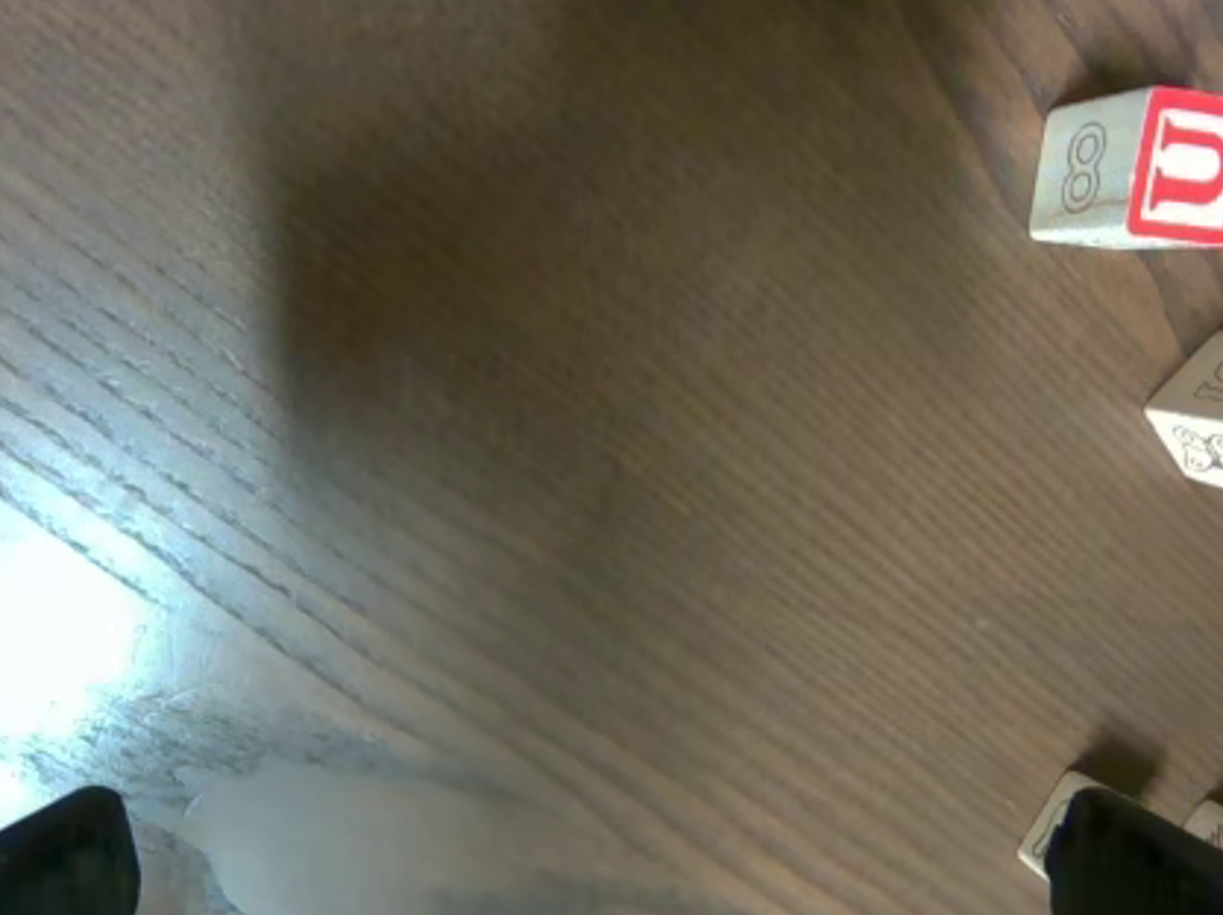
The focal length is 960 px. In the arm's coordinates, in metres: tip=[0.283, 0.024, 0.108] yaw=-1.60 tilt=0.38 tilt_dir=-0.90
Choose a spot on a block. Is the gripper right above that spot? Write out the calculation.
Block: pixel (1148, 151)
Where the gripper would land: (419, 548)
Error right in the image ≈ 0.151 m
Error up in the image ≈ 0.085 m
Image right, in the arm's axes = (cos(yaw), sin(yaw)) = (cos(-1.60), sin(-1.60)) = (-0.029, -1.000)
Image up, in the arm's axes = (-sin(yaw), cos(yaw)) = (1.000, -0.029)
Move = error right × image right + error up × image up = 0.151 × (-0.029, -1.000) + 0.085 × (1.000, -0.029) = (0.081, -0.153) m
New position = tip + move = (0.283, 0.024) + (0.081, -0.153) = (0.364, -0.129) m
Length of the move = √(0.081² + (-0.153)²) = 0.173 m
Lined up (within 0.02 m)? 0.173 ≥ 0.02, so no
